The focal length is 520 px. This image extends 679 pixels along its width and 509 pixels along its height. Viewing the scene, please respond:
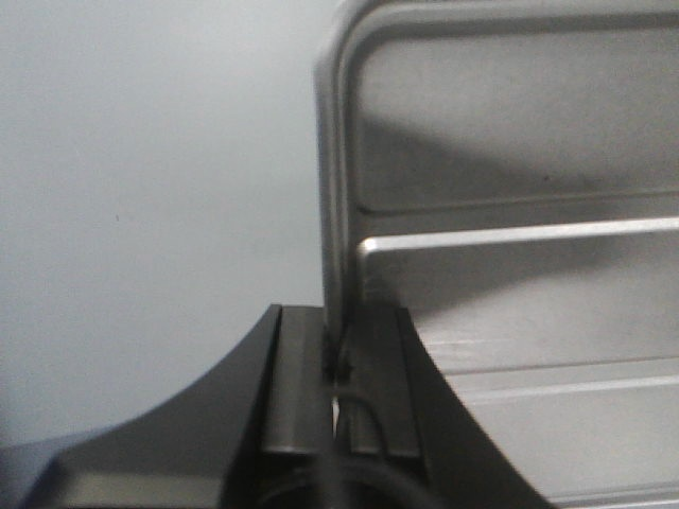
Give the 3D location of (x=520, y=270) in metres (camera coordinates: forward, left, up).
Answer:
(0.124, -0.046, -0.010)

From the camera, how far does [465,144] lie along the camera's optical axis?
108 millimetres

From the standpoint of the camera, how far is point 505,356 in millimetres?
138

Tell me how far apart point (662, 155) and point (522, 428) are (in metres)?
0.082

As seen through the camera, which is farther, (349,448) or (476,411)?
(476,411)

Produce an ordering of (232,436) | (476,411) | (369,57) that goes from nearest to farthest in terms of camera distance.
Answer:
(232,436) < (369,57) < (476,411)

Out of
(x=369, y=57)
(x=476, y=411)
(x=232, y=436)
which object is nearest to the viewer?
(x=232, y=436)

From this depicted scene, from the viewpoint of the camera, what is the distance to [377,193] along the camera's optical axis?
0.110 metres

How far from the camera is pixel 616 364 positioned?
5.58 inches

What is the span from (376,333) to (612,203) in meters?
0.064

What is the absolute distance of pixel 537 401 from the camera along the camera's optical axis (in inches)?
5.68

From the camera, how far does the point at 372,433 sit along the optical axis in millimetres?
75

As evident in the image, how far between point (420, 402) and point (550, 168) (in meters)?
0.062

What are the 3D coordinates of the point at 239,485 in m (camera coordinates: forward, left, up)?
(0.062, 0.010, -0.030)

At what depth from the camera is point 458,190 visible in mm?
113

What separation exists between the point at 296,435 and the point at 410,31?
0.235 ft

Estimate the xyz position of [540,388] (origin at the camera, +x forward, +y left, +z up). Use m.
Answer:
(0.143, -0.058, -0.043)

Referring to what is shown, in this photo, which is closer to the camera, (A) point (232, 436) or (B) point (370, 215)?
(A) point (232, 436)

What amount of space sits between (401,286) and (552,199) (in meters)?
0.039

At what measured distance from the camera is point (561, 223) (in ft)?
0.392

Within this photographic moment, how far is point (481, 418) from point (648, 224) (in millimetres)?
67

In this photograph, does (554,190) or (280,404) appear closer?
(280,404)

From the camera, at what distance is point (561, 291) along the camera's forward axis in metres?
0.128
